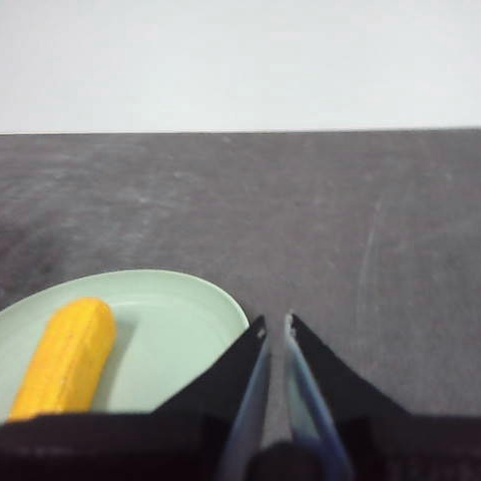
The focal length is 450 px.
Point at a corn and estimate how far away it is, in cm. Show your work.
Pixel: (79, 336)
Edges: (34, 351), (99, 377)
Apparent size = √((99 - 34)² + (377 - 351)²) = 70 px
Real size ≈ 4.2 cm
Distance from the camera = focal length · real size / apparent size = 450 · 4.2 / 70 = 27.0 cm
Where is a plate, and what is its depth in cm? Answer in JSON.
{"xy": [176, 321], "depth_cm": 34.4}
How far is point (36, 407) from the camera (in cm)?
23.8
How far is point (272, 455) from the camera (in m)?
0.080
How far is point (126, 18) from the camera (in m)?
0.718
